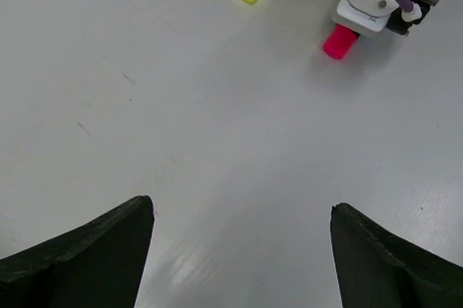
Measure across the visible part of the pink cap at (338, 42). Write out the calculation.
Real size ≈ 2.6 cm
Edges: (329, 36), (349, 49)
Apparent size = √((349 − 329)² + (49 − 36)²) = 24 px
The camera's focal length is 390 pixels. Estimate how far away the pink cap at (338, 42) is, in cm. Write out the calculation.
Distance = focal length × real size / apparent size = 390 × 2.6 / 24 = 42.2 cm
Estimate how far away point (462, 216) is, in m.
0.393
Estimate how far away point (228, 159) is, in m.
0.370
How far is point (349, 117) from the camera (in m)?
0.406
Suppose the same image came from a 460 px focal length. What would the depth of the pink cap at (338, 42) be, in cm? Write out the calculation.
Distance = focal length × real size / apparent size = 460 × 2.6 / 24 = 49.8 cm
